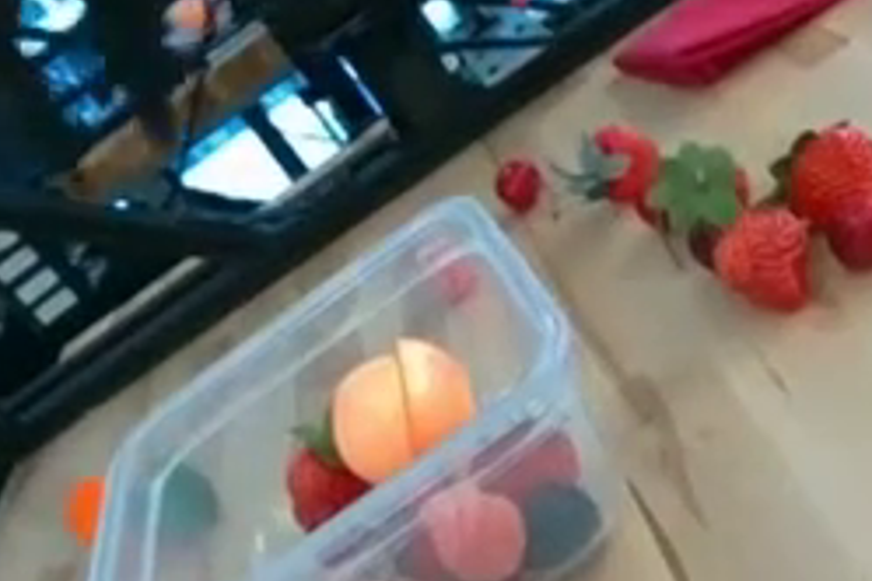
<question>How about the strawberry at (761, 257), does it exceed 2 centimetres across?</question>
<answer>Yes.</answer>
<question>For this image, determine the depth of the pale orange round fruit at (404, 404). Answer in cm. Round it. Don't use digits.</question>
<answer>Thirty-eight centimetres.</answer>
<question>Distance of the strawberry at (761, 257) from the lens in cm? Round it. Don't use digits.</question>
<answer>Thirty-seven centimetres.</answer>
